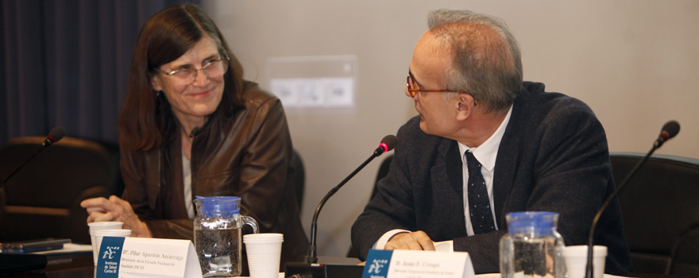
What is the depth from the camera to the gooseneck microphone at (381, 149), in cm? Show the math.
Edge pixels: (393, 134), (306, 261)
Real size across the line of sight ≈ 33.8 cm
Apparent size = √((393 - 306)² + (261 - 134)²) = 154 px
Focal length ≈ 1830 px
Depth = focal length · real size / apparent size = 1830 · 33.8 / 154 = 401.6 cm
